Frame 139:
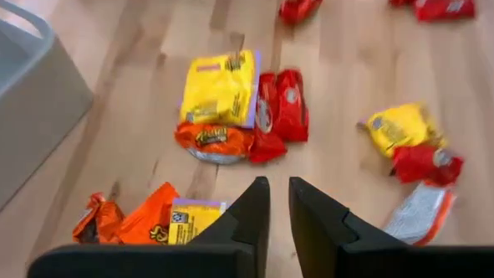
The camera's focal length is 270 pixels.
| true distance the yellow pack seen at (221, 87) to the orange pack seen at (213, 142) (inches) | 2.1 |
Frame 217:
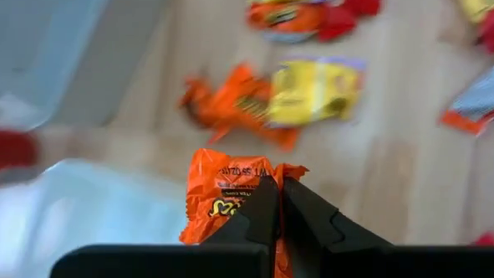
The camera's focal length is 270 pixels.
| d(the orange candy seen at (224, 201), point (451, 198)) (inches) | 9.0 |
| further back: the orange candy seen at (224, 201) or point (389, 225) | point (389, 225) |
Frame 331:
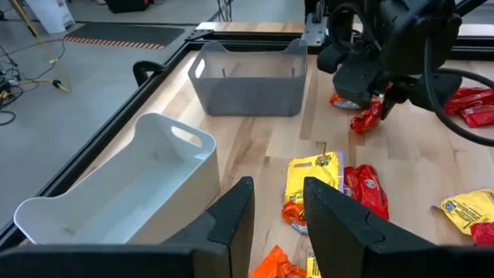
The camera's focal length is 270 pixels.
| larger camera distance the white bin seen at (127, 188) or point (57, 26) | point (57, 26) |
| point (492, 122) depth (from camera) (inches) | 15.7 |
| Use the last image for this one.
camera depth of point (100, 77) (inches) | 99.2 |
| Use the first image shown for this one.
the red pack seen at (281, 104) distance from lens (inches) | 10.0 |
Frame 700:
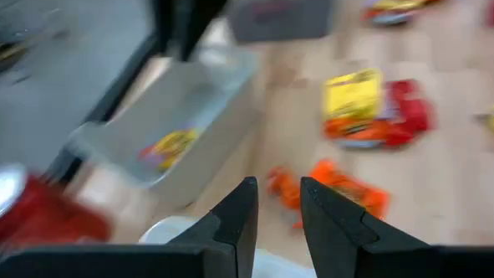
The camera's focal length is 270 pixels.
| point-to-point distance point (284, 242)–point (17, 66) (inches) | 114.7 |
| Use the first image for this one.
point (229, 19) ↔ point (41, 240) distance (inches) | 11.2 |
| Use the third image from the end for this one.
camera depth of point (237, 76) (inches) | 9.8 |
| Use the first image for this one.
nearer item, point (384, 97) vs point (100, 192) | point (100, 192) |
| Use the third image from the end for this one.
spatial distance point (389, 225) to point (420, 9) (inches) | 7.8 |
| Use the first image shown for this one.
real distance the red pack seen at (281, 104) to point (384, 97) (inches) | 4.8 |
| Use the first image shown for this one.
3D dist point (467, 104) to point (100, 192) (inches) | 15.1 |
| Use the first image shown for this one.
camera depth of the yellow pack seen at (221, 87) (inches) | 10.0 |
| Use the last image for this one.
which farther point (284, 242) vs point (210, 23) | point (284, 242) |
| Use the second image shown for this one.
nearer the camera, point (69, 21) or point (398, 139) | point (398, 139) |
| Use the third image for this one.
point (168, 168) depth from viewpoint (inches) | 16.1 |
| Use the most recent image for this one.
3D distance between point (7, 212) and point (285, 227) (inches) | 9.3 |
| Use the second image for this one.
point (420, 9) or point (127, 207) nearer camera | point (420, 9) |
